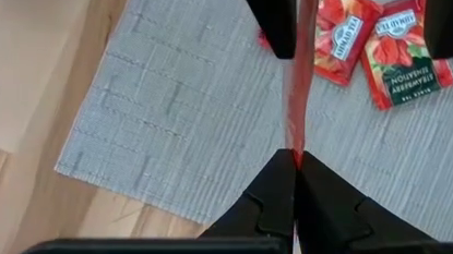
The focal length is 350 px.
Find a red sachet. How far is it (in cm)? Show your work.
Pixel: (406, 74)
Opposite edges: (384, 4), (416, 96)
Span in pixels = √((416 − 384)² + (96 − 4)²) = 97 px
Actual span ≈ 7.6 cm
Distance = focal length × actual span ÷ span in pixels = 350 × 7.6 ÷ 97 = 27.4 cm
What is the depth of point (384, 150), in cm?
28.0
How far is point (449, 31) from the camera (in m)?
0.079
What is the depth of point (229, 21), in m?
0.255
